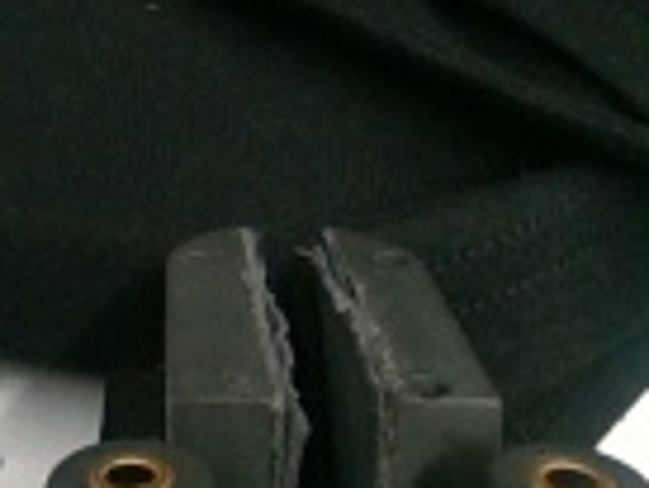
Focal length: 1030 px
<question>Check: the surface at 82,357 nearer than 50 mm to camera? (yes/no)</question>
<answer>no</answer>
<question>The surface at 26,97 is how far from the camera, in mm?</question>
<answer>108</answer>
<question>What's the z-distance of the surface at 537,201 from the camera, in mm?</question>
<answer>111</answer>
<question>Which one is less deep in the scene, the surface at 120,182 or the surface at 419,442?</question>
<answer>surface at 419,442</answer>
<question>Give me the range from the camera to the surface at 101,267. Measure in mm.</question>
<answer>96</answer>
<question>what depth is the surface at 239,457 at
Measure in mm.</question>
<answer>79</answer>
